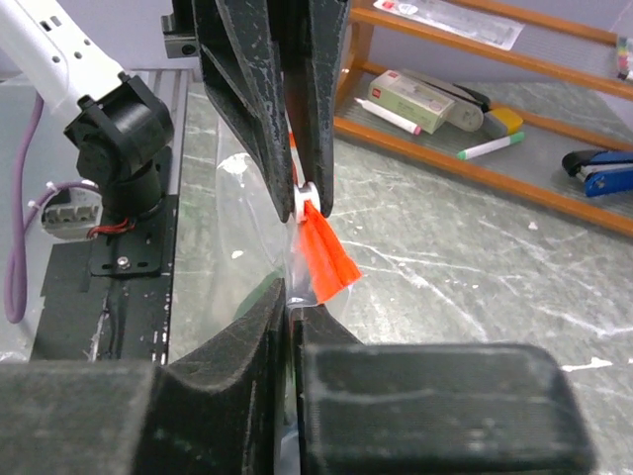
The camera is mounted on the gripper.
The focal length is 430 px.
Camera-to-surface at (x=11, y=351) range (centimeters)? 37.5
Where along the depth axis is the surface at (x=522, y=254), counting from the camera (centimeters)? 50.8
Say which is nearer to the lens: the surface at (x=240, y=178) or the surface at (x=139, y=411). surface at (x=139, y=411)
how far between the surface at (x=522, y=254) and the surface at (x=150, y=256)
Use centimeters. 42.1
How much is the distance from the surface at (x=11, y=351) to the surface at (x=139, y=411) (centimeters)? 43.4
depth of the surface at (x=33, y=232)
Use centimeters. 45.7
